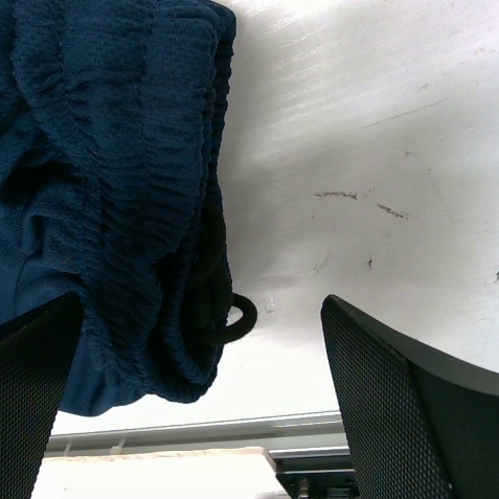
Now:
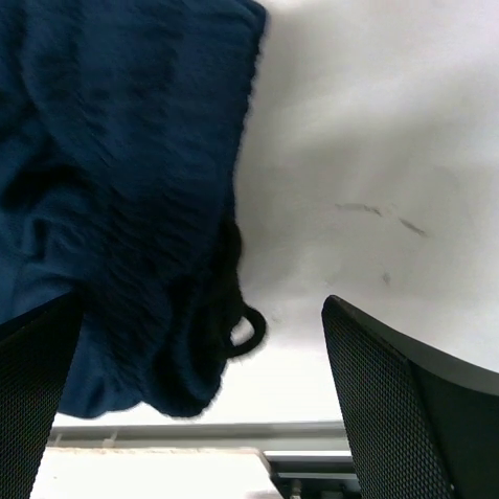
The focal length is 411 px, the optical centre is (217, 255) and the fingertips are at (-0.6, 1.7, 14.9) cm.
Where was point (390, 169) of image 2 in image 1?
[365, 158]
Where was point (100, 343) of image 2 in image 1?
[99, 335]
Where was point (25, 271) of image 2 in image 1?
[26, 270]
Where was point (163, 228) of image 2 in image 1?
[149, 213]
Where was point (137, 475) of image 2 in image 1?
[146, 482]
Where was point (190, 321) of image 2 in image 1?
[180, 303]
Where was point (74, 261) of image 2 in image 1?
[71, 255]
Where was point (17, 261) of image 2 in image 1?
[18, 261]
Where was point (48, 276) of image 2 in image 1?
[47, 273]
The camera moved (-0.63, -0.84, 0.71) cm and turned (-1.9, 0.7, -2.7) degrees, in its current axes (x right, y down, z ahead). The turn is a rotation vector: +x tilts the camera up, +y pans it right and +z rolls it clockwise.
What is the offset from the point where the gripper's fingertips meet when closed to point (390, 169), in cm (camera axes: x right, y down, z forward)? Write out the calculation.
In image 1: (365, 158)
Lens distortion: small
Without the rotation = (365, 158) rotated by (1.9, -0.7, 2.7) degrees = (365, 151)
Shift in x = 365 - 390 = -25 px
Pixels from centre = 365 - 217 = 148 px
Depth = (focal length · move right - pixels from centre · move ahead) / shift = (411 · (-0.63) - 148 · 0.71) / (-25) = (-258.93 - 105.08) / (-25) = -364.01 / (-25) = 14.6 cm
Right of the camera = (x - centre x) · depth / focal length = (390 - 217) · 14.6 / 411 = 6.1 cm
Down from the camera = (y - centre y) · depth / focal length = (169 - 255) · 14.6 / 411 = -3.1 cm
Offset = (right, down, depth) - fingertips = (6.1, -3.1, 14.6) - (-0.6, 1.7, 14.9) = (6.7, -4.8, -0.3) cm
Between the fingers? no
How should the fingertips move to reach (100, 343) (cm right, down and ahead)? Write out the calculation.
In image 1: (99, 335)
Lens distortion: small
Without the rotation = (99, 335) rotated by (1.9, -0.7, 2.7) degrees = (91, 315)
Shift in y = 315 - 343 = -28 px
Pixels from centre = 315 - 255 = 60 px
Depth = (focal length · move down - pixels from centre · move ahead) / shift = (411 · (-0.84) - 60 · 0.71) / (-28) = (-345.24 - 42.6) / (-28) = -387.84 / (-28) = 13.9 cm
Right of the camera = (x - centre x) · depth / focal length = (100 - 217) · 13.9 / 411 = -4.0 cm
Down from the camera = (y - centre y) · depth / focal length = (343 - 255) · 13.9 / 411 = 3.0 cm
Offset = (right, down, depth) - fingertips = (-4.0, 3.0, 13.9) - (-0.6, 1.7, 14.9) = (-3.4, 1.3, -1.0) cm
Between the fingers? maybe
